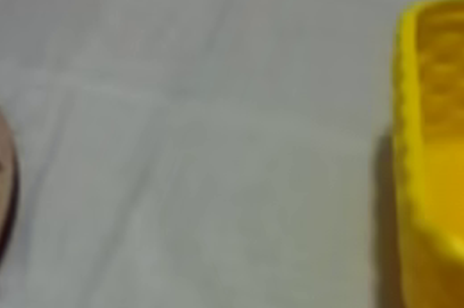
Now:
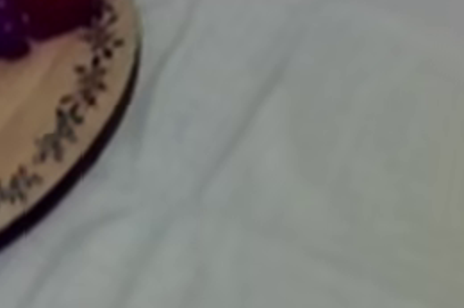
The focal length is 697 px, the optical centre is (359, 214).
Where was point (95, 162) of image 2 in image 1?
out of view
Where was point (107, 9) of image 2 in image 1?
out of view
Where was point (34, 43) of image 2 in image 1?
out of view
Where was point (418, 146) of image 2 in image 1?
[279, 228]
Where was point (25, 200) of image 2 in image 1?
out of view
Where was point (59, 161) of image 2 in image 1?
out of view
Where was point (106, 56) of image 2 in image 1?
out of view
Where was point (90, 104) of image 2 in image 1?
out of view
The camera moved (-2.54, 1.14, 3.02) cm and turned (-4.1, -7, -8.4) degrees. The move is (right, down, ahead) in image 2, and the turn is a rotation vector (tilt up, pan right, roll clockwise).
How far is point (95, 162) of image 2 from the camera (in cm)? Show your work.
In image 1: out of view, so can't triangulate
Estimated depth ≈ 30.6 cm
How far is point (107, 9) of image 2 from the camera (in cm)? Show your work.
In image 1: out of view, so can't triangulate
Estimated depth ≈ 35.4 cm
